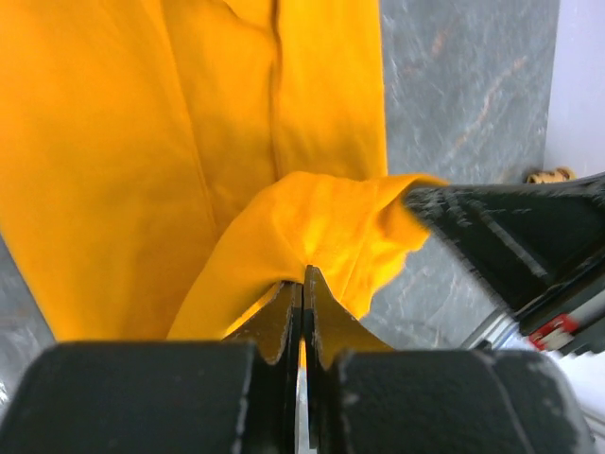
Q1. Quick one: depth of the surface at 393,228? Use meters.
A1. Somewhere near 0.200 m.

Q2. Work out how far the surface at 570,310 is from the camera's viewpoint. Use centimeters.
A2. About 14.7 cm.

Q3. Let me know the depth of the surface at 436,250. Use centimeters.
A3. Depth: 39.0 cm.

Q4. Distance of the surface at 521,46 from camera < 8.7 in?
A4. nope

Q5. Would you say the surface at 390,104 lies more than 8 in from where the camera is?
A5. yep

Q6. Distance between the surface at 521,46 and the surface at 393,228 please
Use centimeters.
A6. It's about 35.2 cm.

